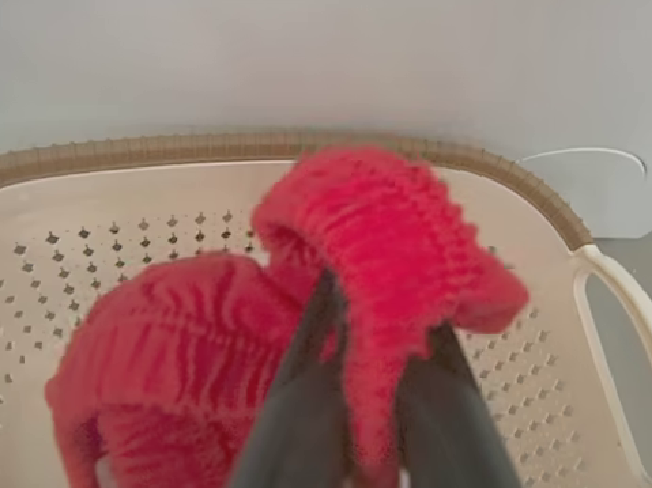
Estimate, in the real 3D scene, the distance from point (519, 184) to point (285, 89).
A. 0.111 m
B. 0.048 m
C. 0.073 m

A

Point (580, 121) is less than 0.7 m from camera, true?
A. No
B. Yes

B

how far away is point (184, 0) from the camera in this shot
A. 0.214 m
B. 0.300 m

A

